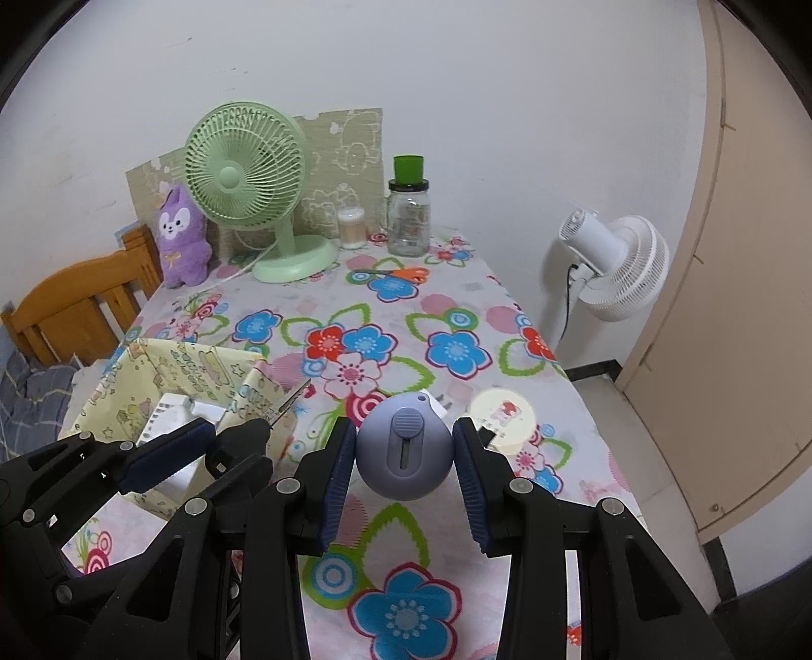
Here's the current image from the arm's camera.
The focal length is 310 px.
### Would the left arm have the shorter reach to the white floor fan, if arms stood at the photo's left and right edges? Return JSON.
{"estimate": "no"}

### If the arm must stay on the far side of the round grey-blue gadget from the white floor fan, which side of the round grey-blue gadget should it be on, right or left? Return JSON.
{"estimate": "left"}

